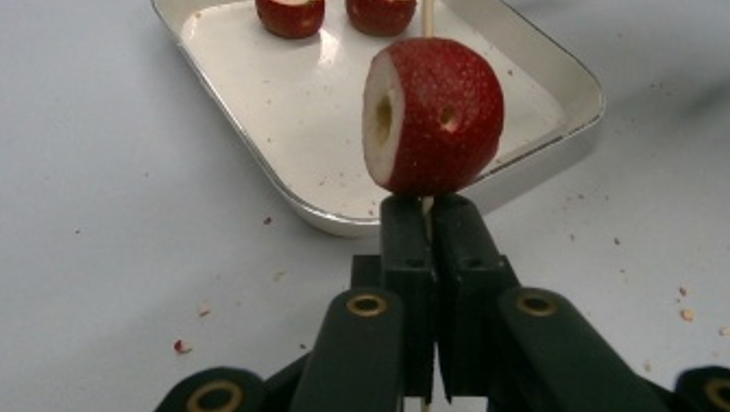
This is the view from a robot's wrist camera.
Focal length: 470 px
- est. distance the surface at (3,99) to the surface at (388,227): 0.156 m
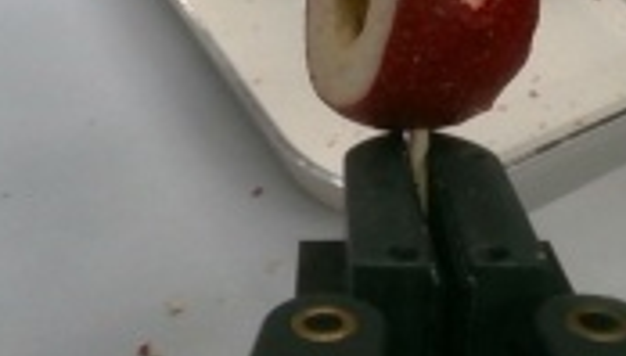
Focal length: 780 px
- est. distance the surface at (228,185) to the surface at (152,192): 0.017 m
